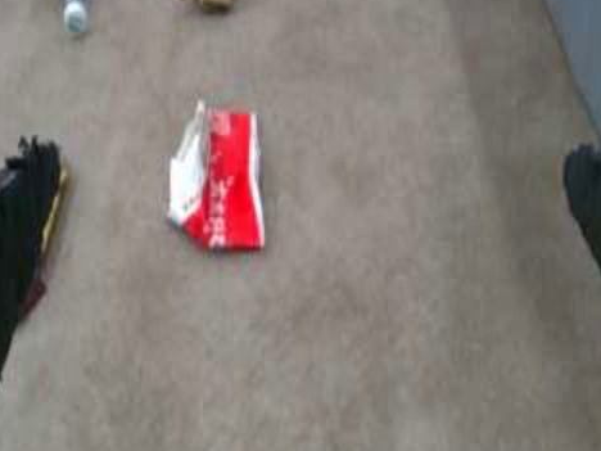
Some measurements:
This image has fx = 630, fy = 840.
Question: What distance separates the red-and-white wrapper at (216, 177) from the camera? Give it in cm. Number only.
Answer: 66.9

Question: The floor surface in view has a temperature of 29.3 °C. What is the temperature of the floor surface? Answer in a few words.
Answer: 29.3 °C

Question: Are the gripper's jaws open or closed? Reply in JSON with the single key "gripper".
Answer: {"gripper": "open"}

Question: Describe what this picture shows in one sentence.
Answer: A crumpled red and white wrapper lies on a brownish-grey carpet-like surface, with dark gripper fingers at the left and right edges and parts of other small objects at the top.

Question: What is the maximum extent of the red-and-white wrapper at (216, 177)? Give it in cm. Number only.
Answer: 15.9

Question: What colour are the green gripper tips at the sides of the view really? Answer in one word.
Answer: Black

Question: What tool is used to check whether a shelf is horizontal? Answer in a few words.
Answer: A spirit level

